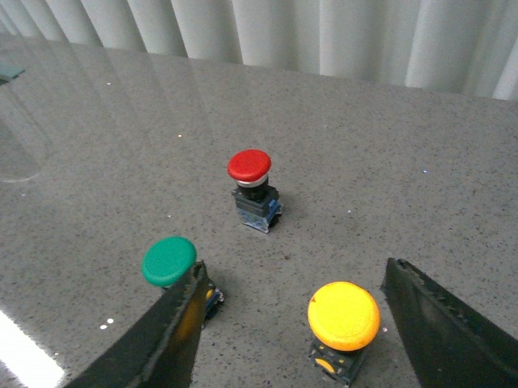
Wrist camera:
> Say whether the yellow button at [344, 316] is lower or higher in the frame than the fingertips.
lower
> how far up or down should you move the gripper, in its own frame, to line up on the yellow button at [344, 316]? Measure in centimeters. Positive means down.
7.1
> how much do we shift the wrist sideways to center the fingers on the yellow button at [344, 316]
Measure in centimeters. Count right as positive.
3.7
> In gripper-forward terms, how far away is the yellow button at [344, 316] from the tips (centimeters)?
4.1
